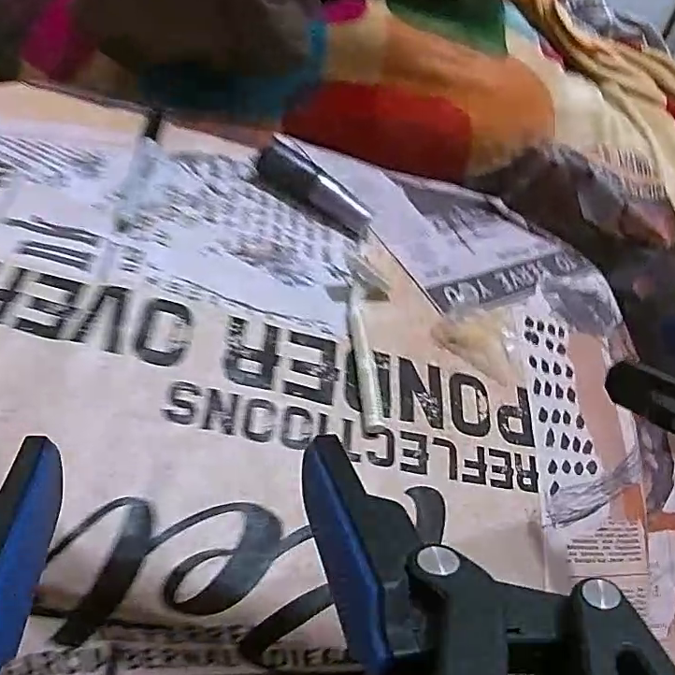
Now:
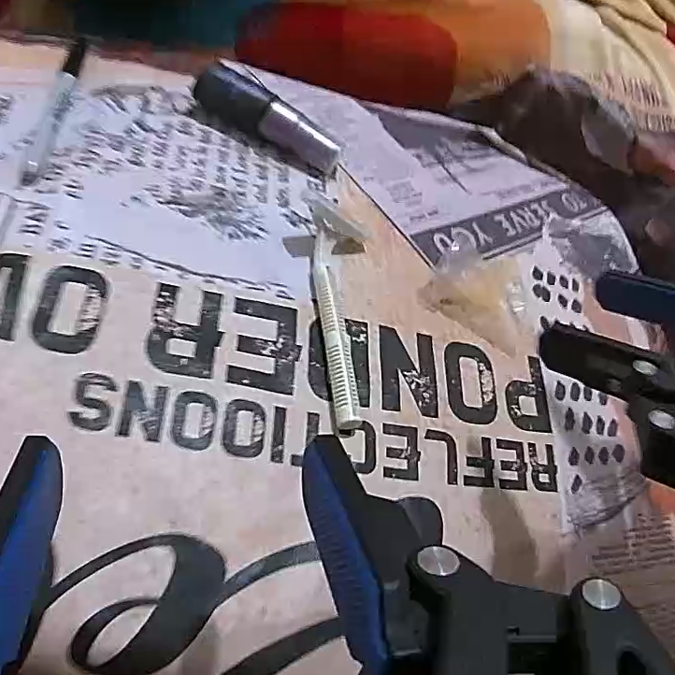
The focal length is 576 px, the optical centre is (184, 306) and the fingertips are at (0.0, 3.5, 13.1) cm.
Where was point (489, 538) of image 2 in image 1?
[482, 523]
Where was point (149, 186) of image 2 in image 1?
[221, 239]
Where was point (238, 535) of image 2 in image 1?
[292, 505]
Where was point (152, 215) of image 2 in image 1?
[225, 263]
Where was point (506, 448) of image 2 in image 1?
[496, 456]
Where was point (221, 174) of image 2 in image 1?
[277, 232]
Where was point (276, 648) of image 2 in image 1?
[319, 592]
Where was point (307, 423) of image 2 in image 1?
[342, 427]
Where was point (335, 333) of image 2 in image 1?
[365, 360]
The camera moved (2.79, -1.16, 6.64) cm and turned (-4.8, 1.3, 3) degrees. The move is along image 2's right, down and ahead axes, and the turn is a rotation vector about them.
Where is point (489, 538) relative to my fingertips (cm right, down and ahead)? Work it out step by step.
In image 1: (482, 523)
Lens distortion: large, but it mostly cancels out here
Corrected for the turn = (482, 523) rotated by (4.8, -1.3, -3) degrees = (467, 453)
Disparity in y = 453 - 538 = -85 px
Pixels from centre = 453 - 306 = 147 px
Depth = (focal length * move down - pixels from centre * move ahead) / disparity = (576 * (-1.16) - 147 * 6.64) / (-85) = (-668.16 - 976.08) / (-85) = -1644.24 / (-85) = 19.3 cm
Right of the camera ≈ 12.2 cm
Down from the camera ≈ 9.2 cm
From the fingertips = (right, down, depth) - fingertips = (12.2, 9.2, 19.3) - (0.0, 3.5, 13.1) = (12.2, 5.7, 6.2) cm
Between the fingers? no
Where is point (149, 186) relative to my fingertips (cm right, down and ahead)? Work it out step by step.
In image 1: (221, 239)
Lens distortion: small
Corrected for the turn = (221, 239) rotated by (4.8, -1.3, -3) degrees = (203, 188)
Disparity in x = 203 - 149 = 54 px
Pixels from centre = 203 - 184 = 19 px
Depth = (focal length * move right - pixels from centre * move ahead) / disparity = (576 * 2.79 - 19 * 6.64) / 54 = (1607.04 - 126.16) / 54 = 1480.88 / 54 = 27.4 cm
Right of the camera = (x - centre x) * depth / focal length = (149 - 184) * 27.4 / 576 = -1.7 cm
Down from the camera = (y - centre y) * depth / focal length = (186 - 306) * 27.4 / 576 = -5.7 cm
From the fingertips = (right, down, depth) - fingertips = (-1.7, -5.7, 27.4) - (0.0, 3.5, 13.1) = (-1.7, -9.2, 14.3) cm
Between the fingers? no
